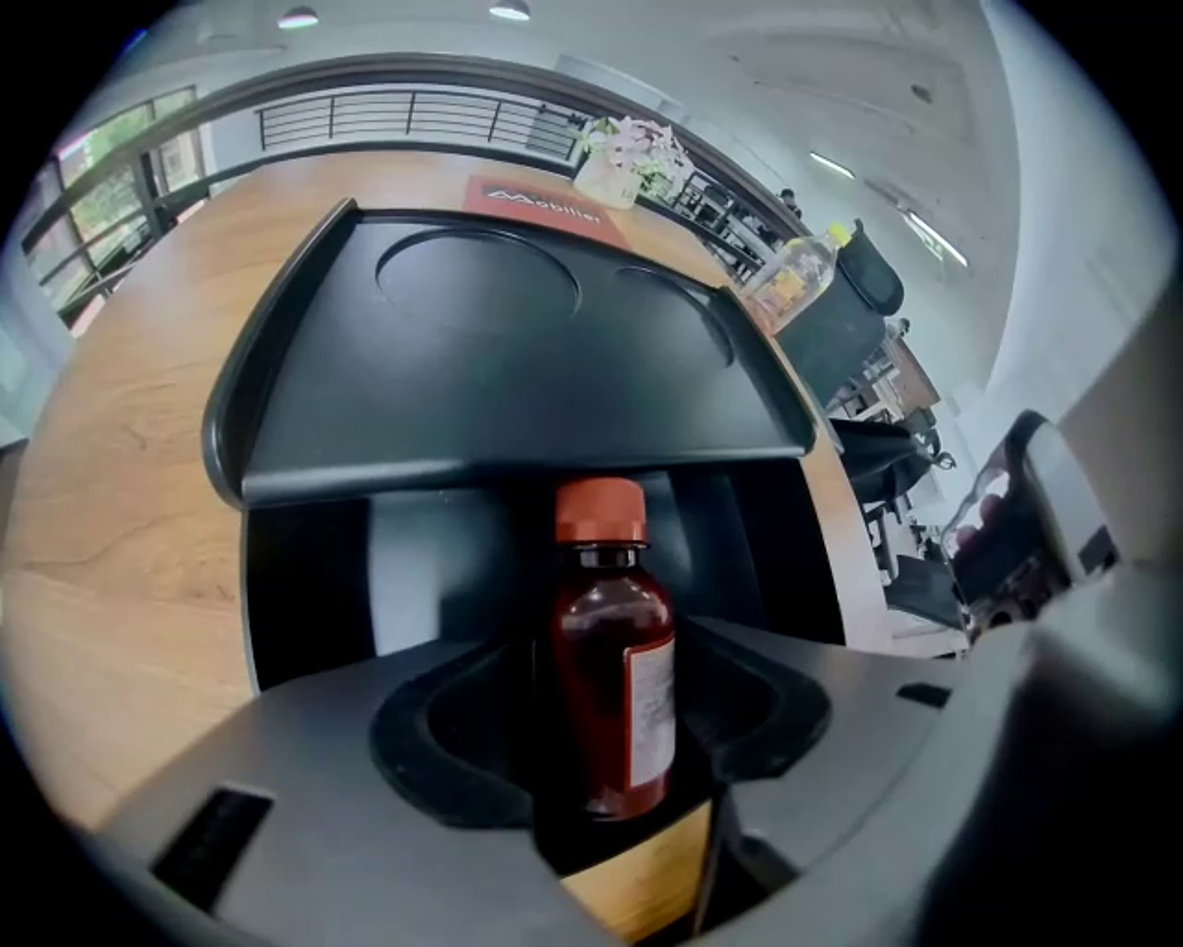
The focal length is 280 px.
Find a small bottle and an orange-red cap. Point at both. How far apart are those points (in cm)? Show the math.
Small bottle: pixel (612, 668), depth ≈ 6.7 cm
Orange-red cap: pixel (601, 511), depth ≈ 7.8 cm
Difference in the image plane ≈ 4.3 cm
Depth difference = 7.8 - 6.7 = 1.1 cm
Distance = √(difference in the image plane² + depth difference²) = √(4.3² + 1.1²) = 4.4 cm
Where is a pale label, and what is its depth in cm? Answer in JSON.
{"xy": [651, 714], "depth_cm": 6.6}
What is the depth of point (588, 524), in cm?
7.7
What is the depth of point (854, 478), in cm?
48.5
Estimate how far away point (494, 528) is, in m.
0.119
